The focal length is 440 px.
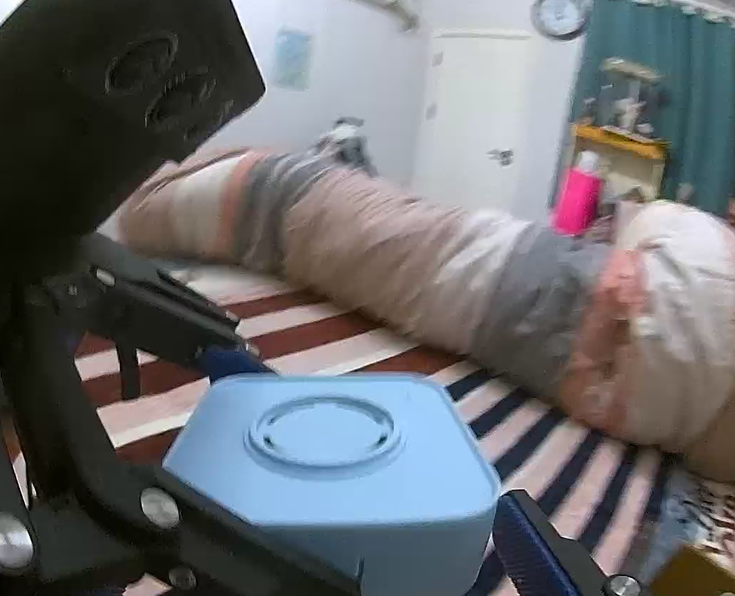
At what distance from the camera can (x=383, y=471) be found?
8.9cm

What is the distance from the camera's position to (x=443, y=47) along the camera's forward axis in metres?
3.252

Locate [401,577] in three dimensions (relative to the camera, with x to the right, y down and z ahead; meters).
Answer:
(0.008, 0.053, 0.072)

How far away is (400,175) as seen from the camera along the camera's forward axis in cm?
357.7

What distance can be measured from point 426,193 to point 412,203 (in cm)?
294.7

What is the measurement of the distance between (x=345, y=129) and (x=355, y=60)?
0.731 m

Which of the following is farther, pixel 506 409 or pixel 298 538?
pixel 506 409

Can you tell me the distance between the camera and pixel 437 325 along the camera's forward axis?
705 mm

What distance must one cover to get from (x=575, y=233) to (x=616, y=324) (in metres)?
2.195

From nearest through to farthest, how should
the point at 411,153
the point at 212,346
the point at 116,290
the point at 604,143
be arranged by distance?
the point at 116,290
the point at 212,346
the point at 604,143
the point at 411,153

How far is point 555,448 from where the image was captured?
0.533 meters

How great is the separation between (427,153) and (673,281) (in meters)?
3.296

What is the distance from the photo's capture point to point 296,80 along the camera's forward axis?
8.569 feet

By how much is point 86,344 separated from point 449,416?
24.69 inches

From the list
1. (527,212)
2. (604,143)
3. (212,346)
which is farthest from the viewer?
(527,212)

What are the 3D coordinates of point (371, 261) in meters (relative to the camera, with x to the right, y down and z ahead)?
(0.007, -0.062, 0.739)

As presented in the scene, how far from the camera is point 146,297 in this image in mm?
117

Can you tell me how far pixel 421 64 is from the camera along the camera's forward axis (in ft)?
10.991

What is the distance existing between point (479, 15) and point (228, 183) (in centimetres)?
321.9

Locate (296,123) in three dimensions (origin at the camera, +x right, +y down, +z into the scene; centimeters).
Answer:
(-43.9, -117.3, 272.2)

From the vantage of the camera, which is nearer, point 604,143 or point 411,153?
point 604,143

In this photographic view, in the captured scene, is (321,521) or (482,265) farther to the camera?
(482,265)

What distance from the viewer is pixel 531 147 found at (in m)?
2.961
